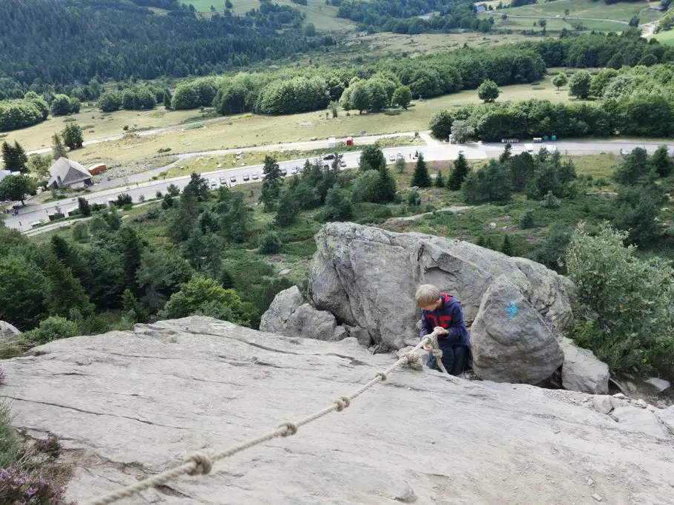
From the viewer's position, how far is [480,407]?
8901 millimetres

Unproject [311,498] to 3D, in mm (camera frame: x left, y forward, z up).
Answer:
(305, 5998, -3004)

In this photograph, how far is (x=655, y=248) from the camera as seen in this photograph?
43371mm

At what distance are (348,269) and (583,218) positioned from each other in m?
42.1

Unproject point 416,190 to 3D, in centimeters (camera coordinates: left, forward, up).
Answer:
(-1032, 6320, 802)

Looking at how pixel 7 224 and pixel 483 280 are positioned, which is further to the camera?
pixel 7 224

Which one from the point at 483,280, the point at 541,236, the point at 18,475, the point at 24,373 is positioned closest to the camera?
the point at 18,475

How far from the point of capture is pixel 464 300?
42.2 feet

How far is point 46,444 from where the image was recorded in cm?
679

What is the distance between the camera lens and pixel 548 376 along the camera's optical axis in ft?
34.4

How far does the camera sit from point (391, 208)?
56446 millimetres

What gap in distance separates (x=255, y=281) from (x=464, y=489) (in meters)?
34.2

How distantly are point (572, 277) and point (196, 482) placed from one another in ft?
38.4

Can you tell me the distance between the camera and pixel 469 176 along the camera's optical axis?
60517mm

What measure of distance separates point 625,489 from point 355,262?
9.46 metres

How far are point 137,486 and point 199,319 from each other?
9154mm

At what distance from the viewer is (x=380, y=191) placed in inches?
2359

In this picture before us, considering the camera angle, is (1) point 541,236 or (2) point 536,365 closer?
(2) point 536,365

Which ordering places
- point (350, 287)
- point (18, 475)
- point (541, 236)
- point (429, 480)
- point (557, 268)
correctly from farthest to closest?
point (541, 236) > point (557, 268) > point (350, 287) > point (429, 480) > point (18, 475)

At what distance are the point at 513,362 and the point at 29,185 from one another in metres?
88.5

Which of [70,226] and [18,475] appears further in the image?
[70,226]

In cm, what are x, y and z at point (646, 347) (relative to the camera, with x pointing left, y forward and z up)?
(-779, 1226, -238)

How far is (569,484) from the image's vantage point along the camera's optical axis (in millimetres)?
6960
